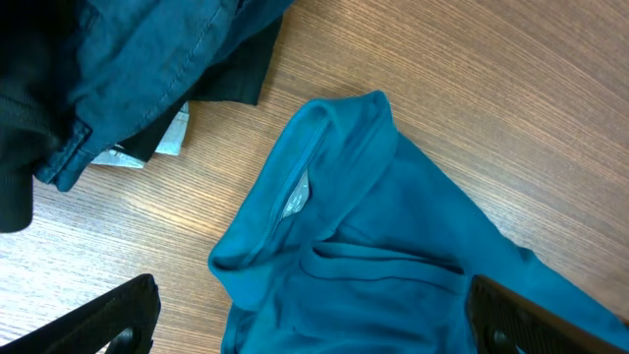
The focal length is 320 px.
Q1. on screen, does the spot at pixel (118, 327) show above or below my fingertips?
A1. below

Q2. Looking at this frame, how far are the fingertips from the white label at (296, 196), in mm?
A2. 178

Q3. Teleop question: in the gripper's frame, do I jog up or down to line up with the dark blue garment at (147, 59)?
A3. up

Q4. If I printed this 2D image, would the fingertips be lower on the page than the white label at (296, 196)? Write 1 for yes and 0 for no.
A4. 1

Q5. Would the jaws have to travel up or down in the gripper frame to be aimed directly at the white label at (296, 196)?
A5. down

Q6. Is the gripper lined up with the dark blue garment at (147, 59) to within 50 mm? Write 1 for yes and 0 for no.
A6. 0

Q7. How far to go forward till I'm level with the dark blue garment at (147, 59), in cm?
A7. 11.1

